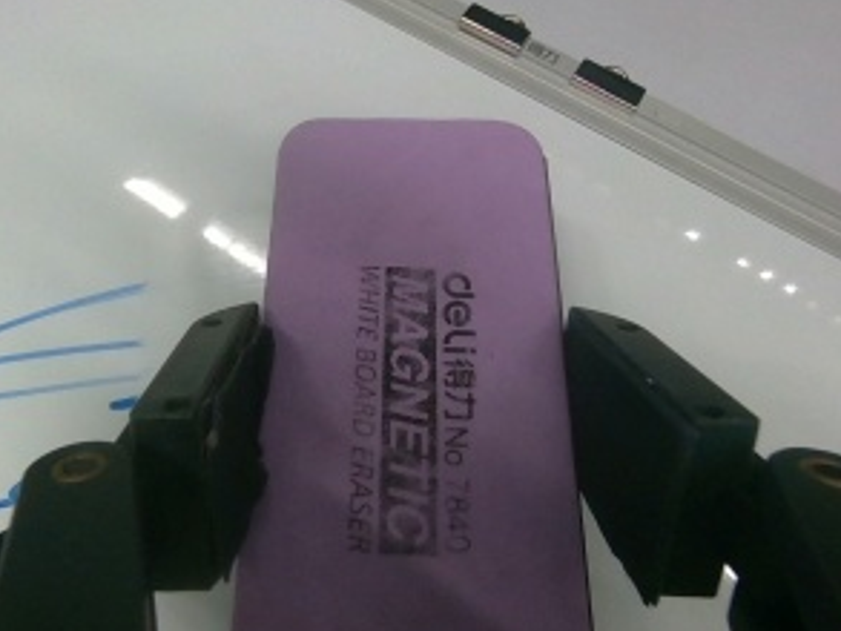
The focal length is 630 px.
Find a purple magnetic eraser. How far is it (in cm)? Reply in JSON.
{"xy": [411, 566], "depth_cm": 7.8}
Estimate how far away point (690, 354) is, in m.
0.14
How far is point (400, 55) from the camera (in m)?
0.16
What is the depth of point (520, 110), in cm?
15.8
